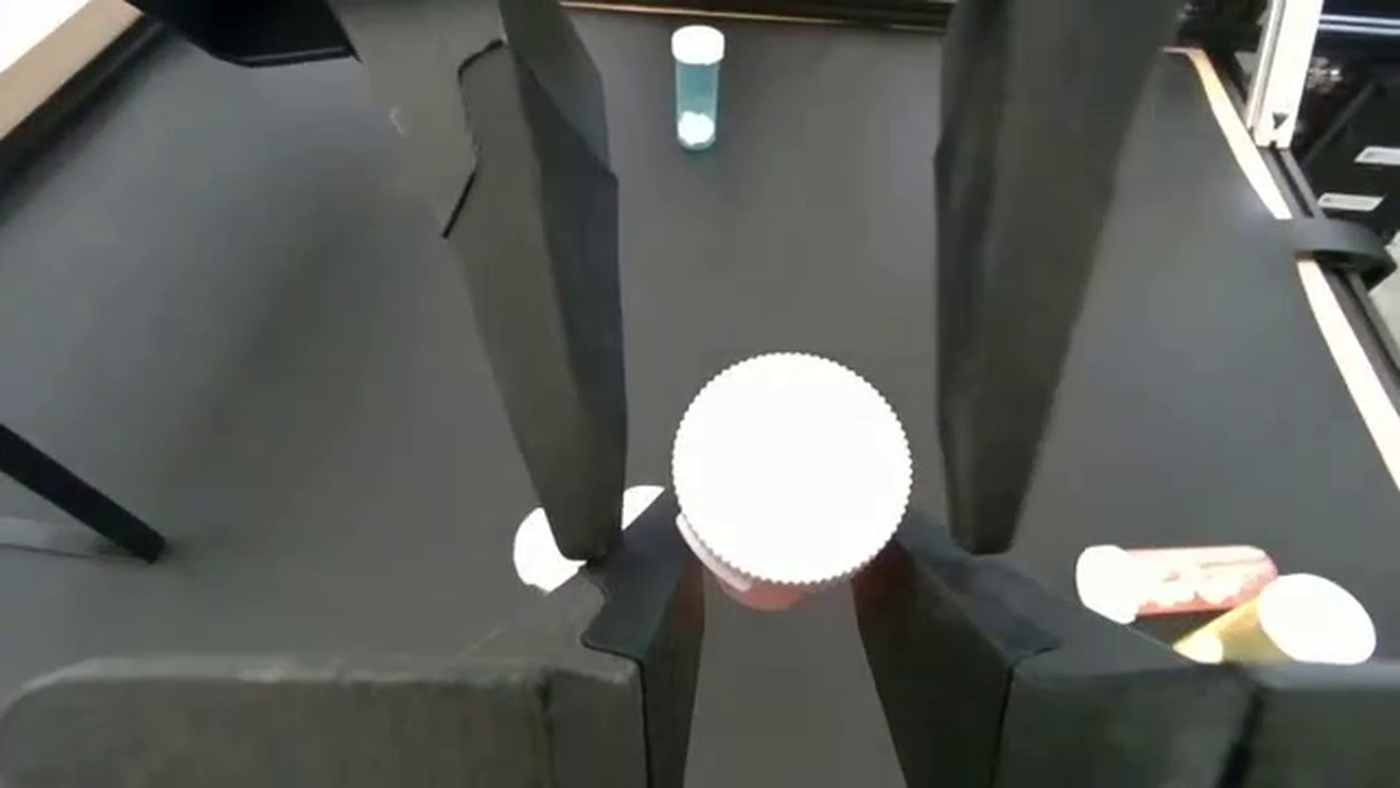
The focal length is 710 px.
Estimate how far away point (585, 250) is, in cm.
7.8
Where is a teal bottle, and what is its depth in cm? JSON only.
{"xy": [696, 86], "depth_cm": 39.2}
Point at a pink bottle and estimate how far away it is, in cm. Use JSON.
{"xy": [1177, 581], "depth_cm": 25.2}
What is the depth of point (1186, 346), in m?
0.341
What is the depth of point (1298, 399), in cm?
32.4
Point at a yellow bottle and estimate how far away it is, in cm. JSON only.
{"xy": [1269, 624], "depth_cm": 20.9}
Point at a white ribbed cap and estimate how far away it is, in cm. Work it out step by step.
Location: (792, 469)
Edges: (735, 363), (839, 578)
Size in the image = √((839 − 735)² + (578 − 363)²) = 239 px
Physical size ≈ 2.7 cm
Distance from the camera = focal length × physical size / size in the image = 710 × 2.7 / 239 = 8.0 cm
